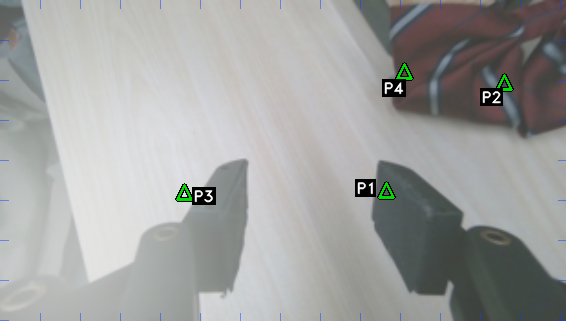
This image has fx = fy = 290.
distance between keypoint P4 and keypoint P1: 100 mm
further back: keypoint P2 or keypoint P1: Keypoint P2
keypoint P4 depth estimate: 164 mm
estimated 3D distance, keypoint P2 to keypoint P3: 193 mm
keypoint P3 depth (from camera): 183 mm
